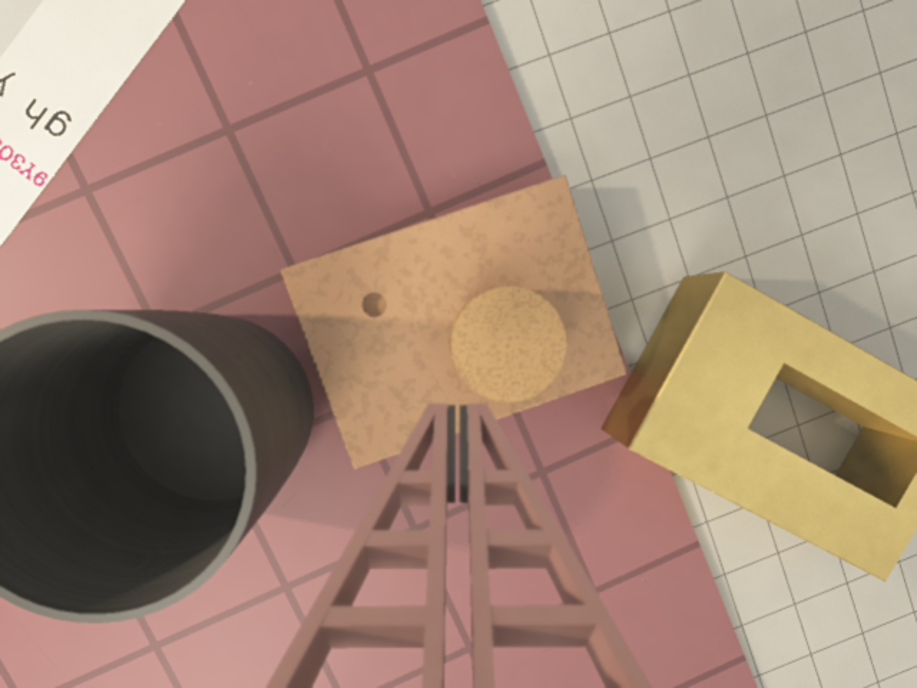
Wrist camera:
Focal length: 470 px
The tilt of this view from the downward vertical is 6°.
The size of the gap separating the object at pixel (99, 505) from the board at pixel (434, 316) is 0.007 m.
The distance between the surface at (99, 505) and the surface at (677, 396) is 0.173 m.
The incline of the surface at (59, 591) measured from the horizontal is 90°.
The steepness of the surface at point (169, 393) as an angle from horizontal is 0°.
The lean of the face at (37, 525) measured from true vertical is 0°.
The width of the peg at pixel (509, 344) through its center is 0.033 m.
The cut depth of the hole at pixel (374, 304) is 0.003 m.
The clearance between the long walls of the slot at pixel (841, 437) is 0.023 m.
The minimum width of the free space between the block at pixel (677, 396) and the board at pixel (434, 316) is 0.007 m.
